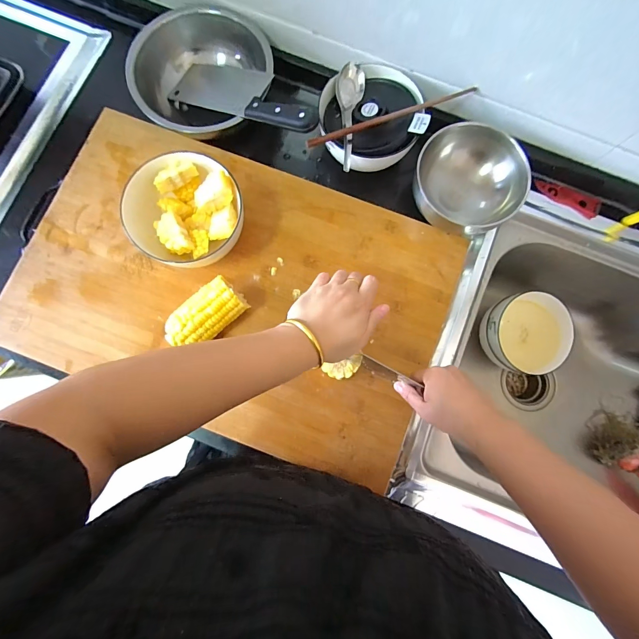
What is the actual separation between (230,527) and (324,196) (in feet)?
1.476

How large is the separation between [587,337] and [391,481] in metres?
0.509

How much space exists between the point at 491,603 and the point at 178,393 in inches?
8.74

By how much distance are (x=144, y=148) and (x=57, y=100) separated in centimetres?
20.2

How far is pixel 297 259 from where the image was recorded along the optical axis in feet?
1.591

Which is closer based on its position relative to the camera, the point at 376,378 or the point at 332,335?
the point at 332,335

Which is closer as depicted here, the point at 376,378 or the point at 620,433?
the point at 376,378

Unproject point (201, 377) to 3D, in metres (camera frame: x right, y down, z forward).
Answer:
(-0.094, 0.046, 0.265)

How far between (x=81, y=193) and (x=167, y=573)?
0.555m

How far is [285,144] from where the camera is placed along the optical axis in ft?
1.770

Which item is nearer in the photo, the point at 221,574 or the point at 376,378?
the point at 221,574

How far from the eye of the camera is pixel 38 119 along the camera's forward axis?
54.4 centimetres

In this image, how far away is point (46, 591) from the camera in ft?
0.374

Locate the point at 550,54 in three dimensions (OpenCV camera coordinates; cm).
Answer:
(34.6, -39.5, 49.5)

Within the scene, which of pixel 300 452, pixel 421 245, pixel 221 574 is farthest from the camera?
pixel 421 245

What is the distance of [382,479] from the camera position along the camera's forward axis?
43.9 cm

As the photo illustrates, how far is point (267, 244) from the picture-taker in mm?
489

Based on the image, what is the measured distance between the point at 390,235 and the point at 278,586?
444 mm

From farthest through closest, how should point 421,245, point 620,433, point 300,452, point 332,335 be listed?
point 620,433
point 421,245
point 300,452
point 332,335

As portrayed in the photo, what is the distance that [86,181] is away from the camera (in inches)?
19.66

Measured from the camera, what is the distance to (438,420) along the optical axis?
0.353 metres

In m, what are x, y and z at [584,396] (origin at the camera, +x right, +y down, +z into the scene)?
(0.524, 0.152, 0.656)

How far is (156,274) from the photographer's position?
483mm
